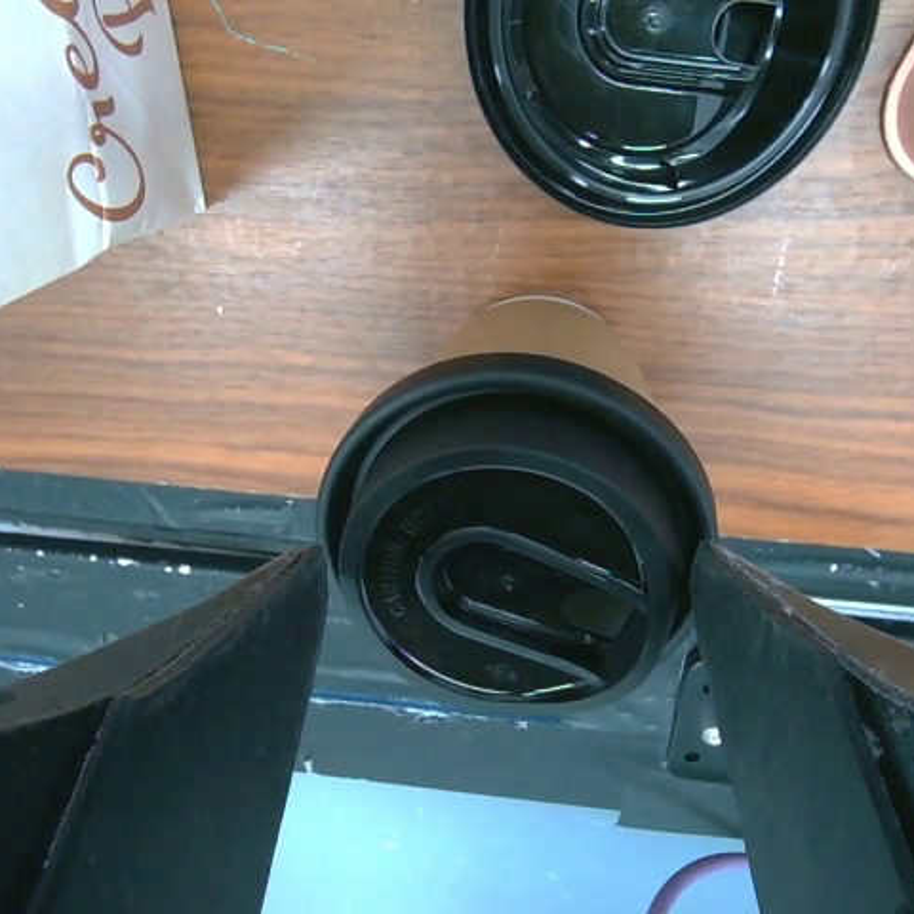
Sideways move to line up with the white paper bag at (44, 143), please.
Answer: left: 96 millimeters
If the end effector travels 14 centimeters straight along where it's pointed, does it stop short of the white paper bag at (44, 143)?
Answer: no
